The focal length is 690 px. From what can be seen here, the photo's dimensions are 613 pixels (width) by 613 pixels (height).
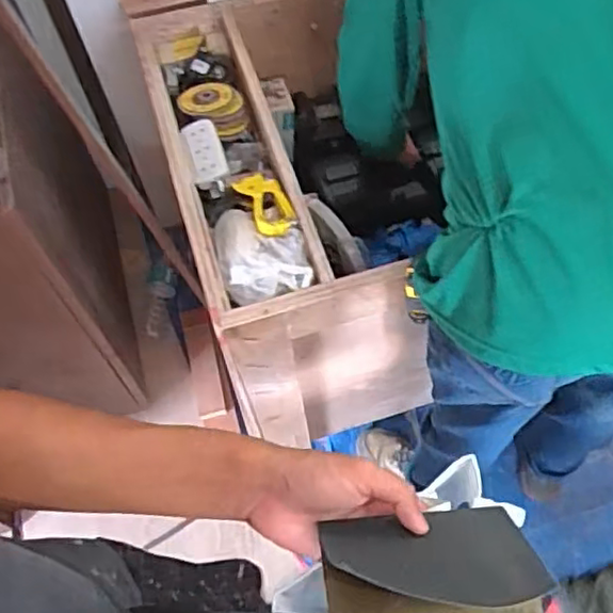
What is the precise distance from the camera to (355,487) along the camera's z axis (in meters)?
0.475

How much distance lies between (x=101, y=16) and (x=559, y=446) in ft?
3.850

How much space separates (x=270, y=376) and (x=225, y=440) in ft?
1.998

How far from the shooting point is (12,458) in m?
0.486

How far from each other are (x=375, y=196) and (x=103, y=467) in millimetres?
1036

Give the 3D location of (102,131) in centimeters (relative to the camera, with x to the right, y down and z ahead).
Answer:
(-43.0, -37.1, 151.0)

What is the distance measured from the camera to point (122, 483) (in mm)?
494

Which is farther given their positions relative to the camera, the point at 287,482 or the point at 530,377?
the point at 530,377

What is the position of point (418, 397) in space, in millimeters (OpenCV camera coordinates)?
(230, 186, 1398)

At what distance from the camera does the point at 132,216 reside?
1.629 metres

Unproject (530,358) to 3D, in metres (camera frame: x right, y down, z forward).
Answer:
(0.237, 0.055, 0.715)

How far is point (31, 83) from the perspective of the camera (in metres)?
1.353

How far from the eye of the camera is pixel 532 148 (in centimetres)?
67.9

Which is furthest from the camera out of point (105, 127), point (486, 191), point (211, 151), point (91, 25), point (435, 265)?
point (105, 127)

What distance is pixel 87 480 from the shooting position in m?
0.494

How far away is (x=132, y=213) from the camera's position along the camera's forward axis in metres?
1.625

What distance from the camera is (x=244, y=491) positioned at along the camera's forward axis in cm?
48.9

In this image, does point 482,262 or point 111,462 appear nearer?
point 111,462

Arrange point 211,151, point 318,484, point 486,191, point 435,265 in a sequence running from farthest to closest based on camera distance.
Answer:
point 211,151
point 435,265
point 486,191
point 318,484

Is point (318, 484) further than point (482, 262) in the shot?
No

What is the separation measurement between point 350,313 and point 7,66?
0.819 meters

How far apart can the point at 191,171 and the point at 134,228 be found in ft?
1.867

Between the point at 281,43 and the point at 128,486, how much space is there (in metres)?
1.099
